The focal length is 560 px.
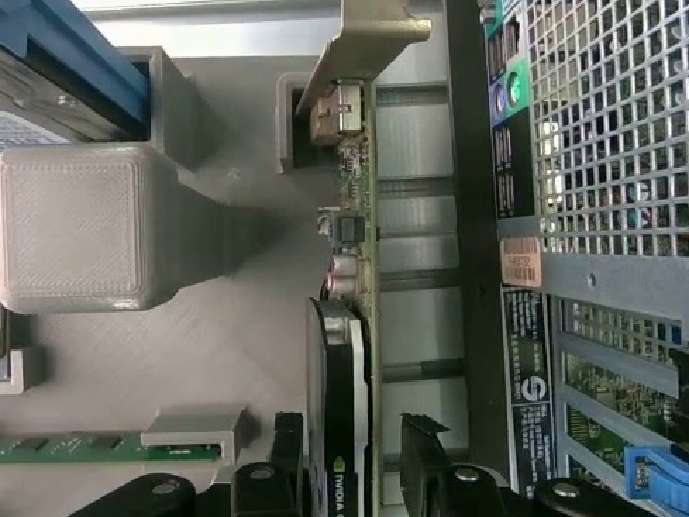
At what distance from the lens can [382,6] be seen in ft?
0.371

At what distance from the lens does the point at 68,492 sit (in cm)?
22.9

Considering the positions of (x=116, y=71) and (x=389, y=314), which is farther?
(x=389, y=314)

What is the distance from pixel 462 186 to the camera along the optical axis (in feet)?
0.737

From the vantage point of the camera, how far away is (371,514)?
6.37 inches

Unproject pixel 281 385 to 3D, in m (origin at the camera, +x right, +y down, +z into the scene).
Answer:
(-0.027, 0.054, 0.236)

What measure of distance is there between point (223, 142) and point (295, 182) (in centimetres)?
3.5

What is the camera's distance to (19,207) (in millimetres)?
91

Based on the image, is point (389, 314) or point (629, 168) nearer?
point (629, 168)

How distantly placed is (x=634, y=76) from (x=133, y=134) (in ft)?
0.493

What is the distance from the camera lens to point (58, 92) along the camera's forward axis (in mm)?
139

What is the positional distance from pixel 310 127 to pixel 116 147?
0.109 meters

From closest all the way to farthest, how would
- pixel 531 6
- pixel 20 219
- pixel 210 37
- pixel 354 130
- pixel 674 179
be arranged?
1. pixel 20 219
2. pixel 674 179
3. pixel 354 130
4. pixel 531 6
5. pixel 210 37

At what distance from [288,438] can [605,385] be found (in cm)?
12.2

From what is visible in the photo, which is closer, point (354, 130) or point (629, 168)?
point (629, 168)

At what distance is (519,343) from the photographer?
0.740ft

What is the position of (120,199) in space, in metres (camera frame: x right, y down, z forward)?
(-0.037, -0.010, 0.092)

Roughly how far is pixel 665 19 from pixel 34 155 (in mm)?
124

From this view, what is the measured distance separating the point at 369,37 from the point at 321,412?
3.99 inches

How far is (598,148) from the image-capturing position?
0.145m

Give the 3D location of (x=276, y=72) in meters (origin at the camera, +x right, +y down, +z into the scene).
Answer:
(-0.029, -0.078, 0.233)

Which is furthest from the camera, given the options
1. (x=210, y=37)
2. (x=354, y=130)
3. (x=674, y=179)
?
(x=210, y=37)

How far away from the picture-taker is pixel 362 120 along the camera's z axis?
0.511 ft
